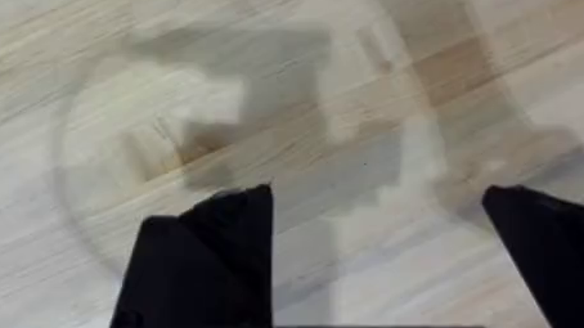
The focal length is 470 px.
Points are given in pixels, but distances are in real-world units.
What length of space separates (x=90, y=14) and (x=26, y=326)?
270 mm

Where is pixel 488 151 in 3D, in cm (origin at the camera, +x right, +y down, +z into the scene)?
(18.4, -1.2, 44.8)

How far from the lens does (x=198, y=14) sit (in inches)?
15.24

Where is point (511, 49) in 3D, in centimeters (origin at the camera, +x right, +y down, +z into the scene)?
(20.1, -10.5, 43.9)

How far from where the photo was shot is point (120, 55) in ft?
1.249

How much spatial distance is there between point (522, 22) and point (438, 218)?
19.5 centimetres

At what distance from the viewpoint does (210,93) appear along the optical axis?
1.303 ft

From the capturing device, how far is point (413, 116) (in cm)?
43.1

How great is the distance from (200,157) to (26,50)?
0.163 metres

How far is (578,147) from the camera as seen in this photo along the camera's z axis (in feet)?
1.521

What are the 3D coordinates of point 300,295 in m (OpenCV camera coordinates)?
(0.008, 0.122, 0.435)

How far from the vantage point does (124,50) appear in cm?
38.1

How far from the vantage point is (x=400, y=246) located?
445 millimetres

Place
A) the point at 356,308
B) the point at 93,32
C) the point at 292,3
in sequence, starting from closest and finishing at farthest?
1. the point at 93,32
2. the point at 292,3
3. the point at 356,308

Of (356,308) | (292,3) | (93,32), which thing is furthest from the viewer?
(356,308)

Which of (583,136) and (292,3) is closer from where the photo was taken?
(292,3)

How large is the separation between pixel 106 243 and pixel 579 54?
46.6 centimetres

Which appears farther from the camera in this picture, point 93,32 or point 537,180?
point 537,180

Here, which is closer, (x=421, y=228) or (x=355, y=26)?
(x=355, y=26)

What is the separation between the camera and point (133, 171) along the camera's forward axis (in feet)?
1.296

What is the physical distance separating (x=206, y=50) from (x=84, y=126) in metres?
0.120

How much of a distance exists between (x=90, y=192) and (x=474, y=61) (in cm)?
35.9

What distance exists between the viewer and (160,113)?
0.393 metres
